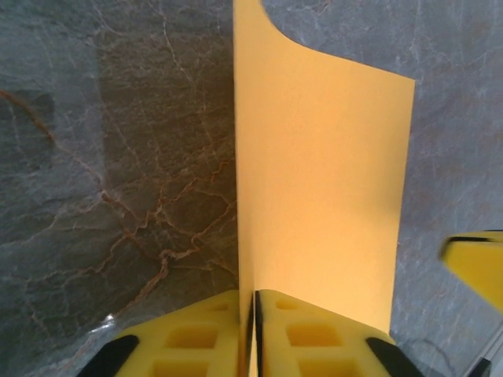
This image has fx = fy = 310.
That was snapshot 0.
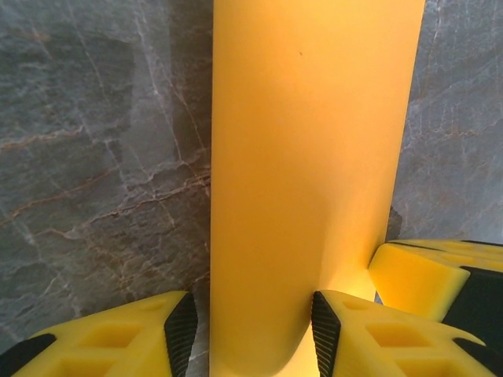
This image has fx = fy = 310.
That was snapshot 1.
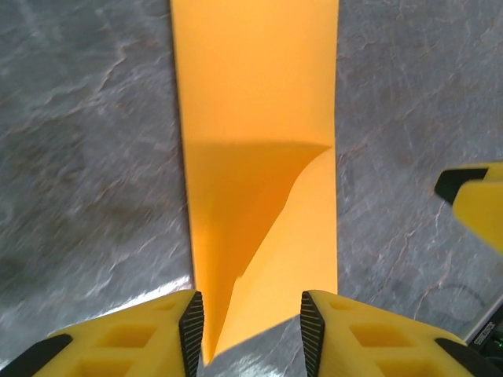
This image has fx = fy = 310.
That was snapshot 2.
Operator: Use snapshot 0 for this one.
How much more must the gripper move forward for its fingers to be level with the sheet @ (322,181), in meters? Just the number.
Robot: 0.066
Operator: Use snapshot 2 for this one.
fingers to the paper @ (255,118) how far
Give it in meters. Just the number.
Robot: 0.087
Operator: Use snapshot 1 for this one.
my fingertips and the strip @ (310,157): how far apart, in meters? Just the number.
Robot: 0.047
